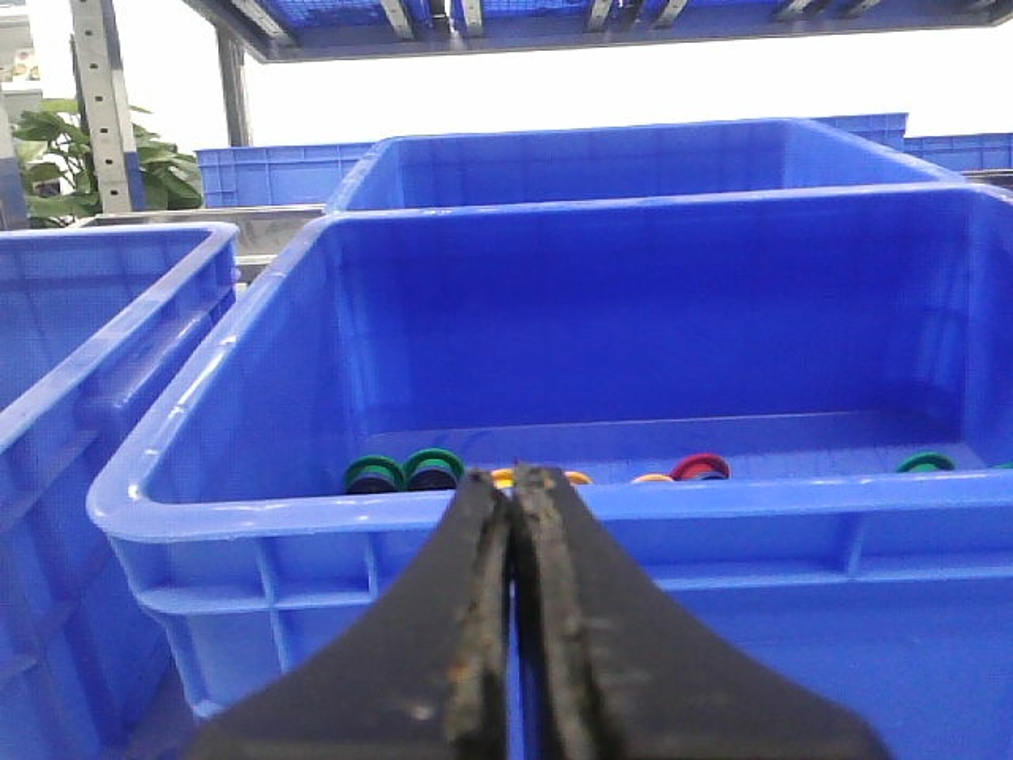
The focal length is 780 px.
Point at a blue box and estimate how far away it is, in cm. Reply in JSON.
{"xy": [776, 154], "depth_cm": 75.8}
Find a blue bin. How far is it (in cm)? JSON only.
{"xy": [814, 336], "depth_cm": 52.3}
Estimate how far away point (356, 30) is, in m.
1.88
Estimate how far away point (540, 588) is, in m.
0.09
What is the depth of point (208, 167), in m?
1.40
